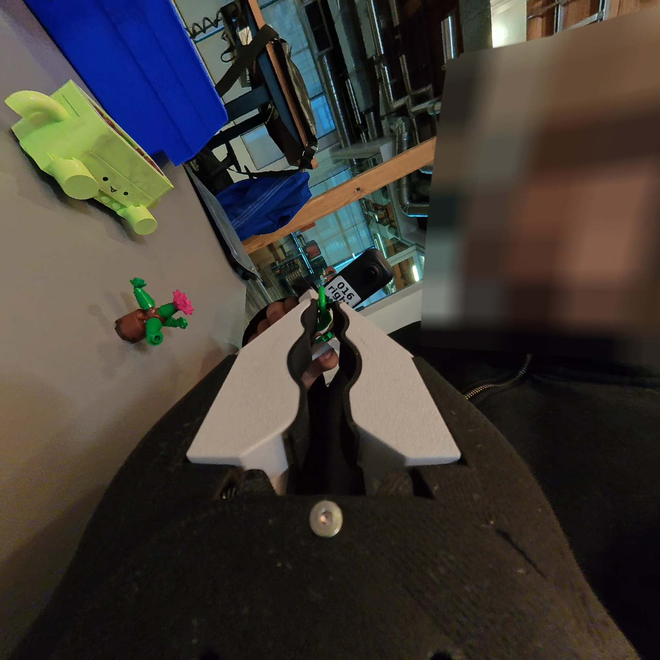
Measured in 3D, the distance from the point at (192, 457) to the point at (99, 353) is 4.1 in.
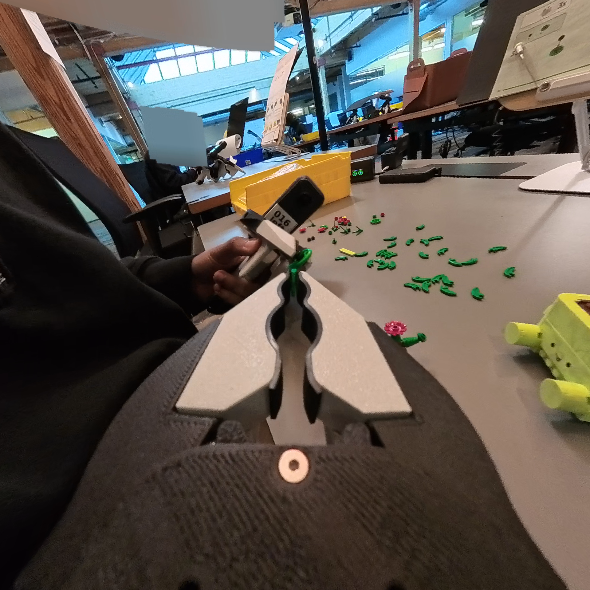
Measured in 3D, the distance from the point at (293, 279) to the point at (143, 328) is 7.5 in.
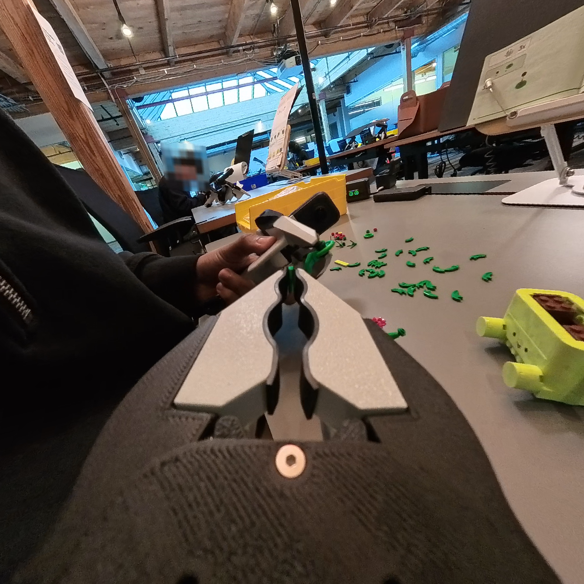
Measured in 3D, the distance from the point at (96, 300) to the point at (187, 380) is 6.8 in.
